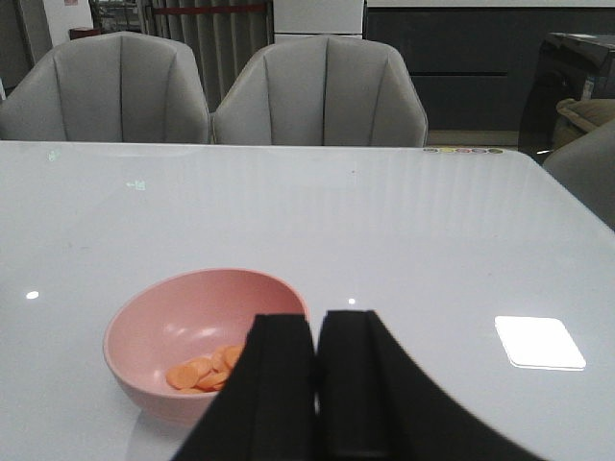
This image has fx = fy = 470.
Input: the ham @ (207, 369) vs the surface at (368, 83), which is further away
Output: surface at (368, 83)
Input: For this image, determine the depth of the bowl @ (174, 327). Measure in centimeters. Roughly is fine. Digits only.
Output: 36
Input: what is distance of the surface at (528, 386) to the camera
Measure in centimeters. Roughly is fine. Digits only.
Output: 35
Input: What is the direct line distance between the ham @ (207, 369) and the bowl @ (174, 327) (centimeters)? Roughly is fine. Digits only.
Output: 4
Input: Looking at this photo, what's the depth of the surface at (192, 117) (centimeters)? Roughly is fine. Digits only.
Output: 107
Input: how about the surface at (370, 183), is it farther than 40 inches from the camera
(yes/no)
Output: no
